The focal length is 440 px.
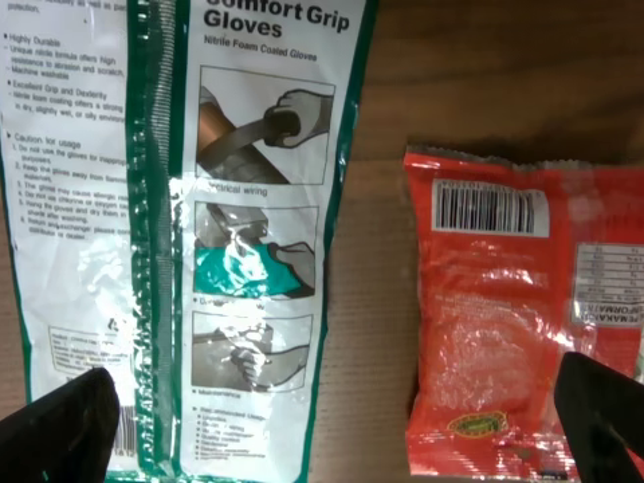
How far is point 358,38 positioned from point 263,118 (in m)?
0.046

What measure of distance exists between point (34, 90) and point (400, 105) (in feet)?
0.443

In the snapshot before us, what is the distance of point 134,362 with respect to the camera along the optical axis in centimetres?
18.8

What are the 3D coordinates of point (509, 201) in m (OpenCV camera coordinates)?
(0.073, -0.015, 0.167)

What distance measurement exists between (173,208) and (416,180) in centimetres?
9.7

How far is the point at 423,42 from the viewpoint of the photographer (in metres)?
0.171

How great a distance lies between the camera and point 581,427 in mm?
86

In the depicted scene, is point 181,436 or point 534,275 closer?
point 534,275

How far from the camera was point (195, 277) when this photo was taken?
0.567 ft

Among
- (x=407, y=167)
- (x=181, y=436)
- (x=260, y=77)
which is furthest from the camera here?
(x=181, y=436)

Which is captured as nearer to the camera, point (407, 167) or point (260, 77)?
point (260, 77)

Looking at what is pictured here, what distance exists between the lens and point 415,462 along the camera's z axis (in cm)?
22.7

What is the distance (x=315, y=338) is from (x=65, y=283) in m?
0.106

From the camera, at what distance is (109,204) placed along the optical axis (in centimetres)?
16.2

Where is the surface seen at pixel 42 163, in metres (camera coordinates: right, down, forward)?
(-0.102, -0.029, 0.158)

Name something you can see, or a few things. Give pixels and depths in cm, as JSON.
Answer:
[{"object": "green glove packet", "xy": [181, 201], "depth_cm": 16.2}, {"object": "red snack packet", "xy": [506, 334], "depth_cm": 17.7}]

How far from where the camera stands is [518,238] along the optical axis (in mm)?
165

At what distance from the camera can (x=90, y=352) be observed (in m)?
0.186
